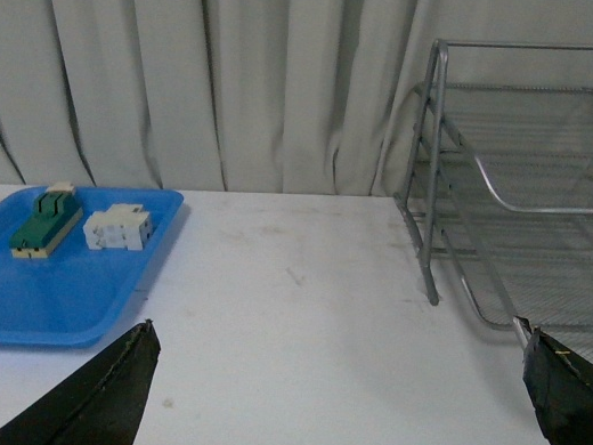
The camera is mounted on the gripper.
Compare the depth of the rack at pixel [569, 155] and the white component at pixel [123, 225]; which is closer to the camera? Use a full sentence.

Of the rack at pixel [569, 155] and the white component at pixel [123, 225], nearest the camera position is the white component.

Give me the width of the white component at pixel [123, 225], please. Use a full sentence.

To grasp the white component at pixel [123, 225], the gripper must open about 8.3 centimetres.

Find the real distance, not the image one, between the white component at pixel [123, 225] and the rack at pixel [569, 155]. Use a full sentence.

A straight line from the white component at pixel [123, 225] to the rack at pixel [569, 155] would be 64.8 centimetres long.

